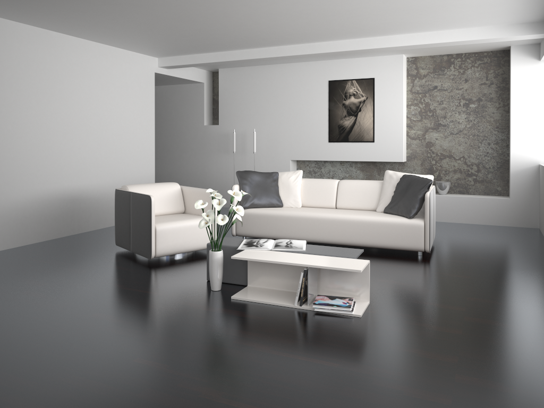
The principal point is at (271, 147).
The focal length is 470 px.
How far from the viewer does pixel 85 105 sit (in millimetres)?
6067

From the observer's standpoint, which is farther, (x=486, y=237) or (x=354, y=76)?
(x=354, y=76)

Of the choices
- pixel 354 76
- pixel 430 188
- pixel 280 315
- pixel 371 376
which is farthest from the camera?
pixel 354 76

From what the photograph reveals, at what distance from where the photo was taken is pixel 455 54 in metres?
7.03

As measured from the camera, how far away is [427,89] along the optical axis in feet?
23.6

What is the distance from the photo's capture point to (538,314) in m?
3.16

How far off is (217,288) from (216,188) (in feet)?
16.1

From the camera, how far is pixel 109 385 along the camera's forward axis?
2.23 metres

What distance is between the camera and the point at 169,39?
607 centimetres

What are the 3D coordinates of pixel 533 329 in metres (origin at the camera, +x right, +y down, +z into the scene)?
(1.63, 1.13, 2.91)

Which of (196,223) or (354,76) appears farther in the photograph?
(354,76)

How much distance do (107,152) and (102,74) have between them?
106 cm

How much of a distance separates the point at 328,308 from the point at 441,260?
193cm

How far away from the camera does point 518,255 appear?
15.7 feet

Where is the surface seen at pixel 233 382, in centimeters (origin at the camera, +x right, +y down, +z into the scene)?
(-19, 113, 226)

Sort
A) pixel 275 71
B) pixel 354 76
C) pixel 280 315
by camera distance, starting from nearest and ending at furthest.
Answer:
pixel 280 315, pixel 354 76, pixel 275 71

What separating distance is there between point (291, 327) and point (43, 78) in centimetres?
427

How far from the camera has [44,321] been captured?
3.03 metres

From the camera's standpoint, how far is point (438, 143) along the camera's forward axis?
7.14 metres

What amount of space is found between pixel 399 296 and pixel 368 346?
950 millimetres

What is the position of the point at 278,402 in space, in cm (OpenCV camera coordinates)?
(3, 113, 208)

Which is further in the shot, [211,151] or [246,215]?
[211,151]

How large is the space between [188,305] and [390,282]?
65.4 inches
